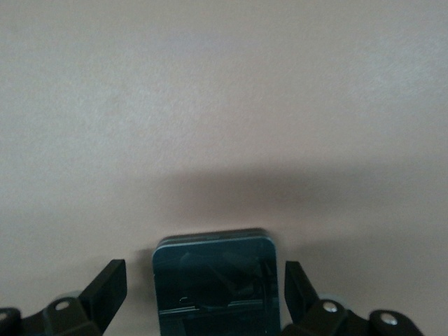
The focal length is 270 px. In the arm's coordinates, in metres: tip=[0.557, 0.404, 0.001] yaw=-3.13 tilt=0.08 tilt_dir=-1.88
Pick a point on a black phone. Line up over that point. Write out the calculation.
Black phone: at (215, 281)
Spot straight below the gripper: (207, 267)
Gap right in the image ≈ 0.004 m
Gap up in the image ≈ -0.004 m
Image right, in the arm's axes = (cos(yaw), sin(yaw)) = (cos(-3.13), sin(-3.13)) = (-1.000, -0.012)
Image up, in the arm's axes = (-sin(yaw), cos(yaw)) = (0.012, -1.000)
Move = gap right × image right + gap up × image up = 0.004 × (-1.000, -0.012) + (-0.004) × (0.012, -1.000) = (-0.004, 0.004) m
New position = tip + move = (0.557, 0.404) + (-0.004, 0.004) = (0.553, 0.408) m
Length of the move = √((-0.004)² + 0.004²) = 0.006 m
Lined up to begin with (within 0.02 m)? 0.006 < 0.02, so yes
